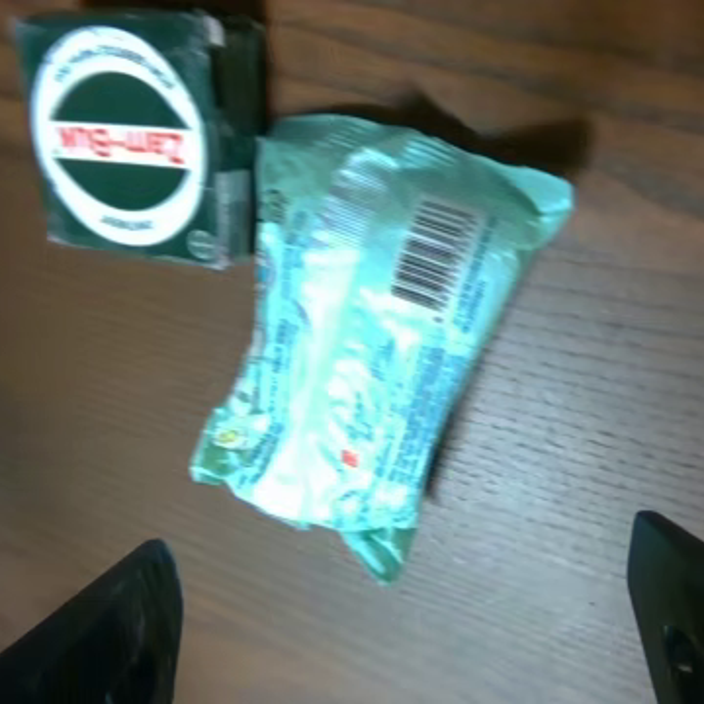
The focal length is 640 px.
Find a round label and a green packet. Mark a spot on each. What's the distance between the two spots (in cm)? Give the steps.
Round label: at (114, 116), depth ≈ 16.4 cm
Green packet: at (405, 225), depth ≈ 14.6 cm
Offset in the image plane ≈ 8.2 cm
Depth offset = 16.4 − 14.6 = 1.8 cm
Straight-line distance = √(offset in the image plane² + depth offset²) = √(8.2² + 1.8²) = 8.4 cm
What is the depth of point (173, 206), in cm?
16.7
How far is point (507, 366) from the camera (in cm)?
17.7
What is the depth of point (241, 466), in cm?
18.2
